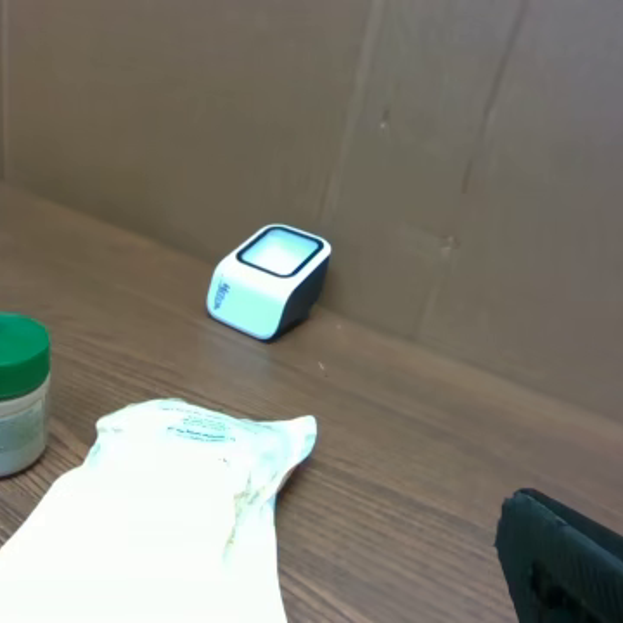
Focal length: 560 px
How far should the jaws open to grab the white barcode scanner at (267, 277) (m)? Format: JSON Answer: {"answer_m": 0.110}
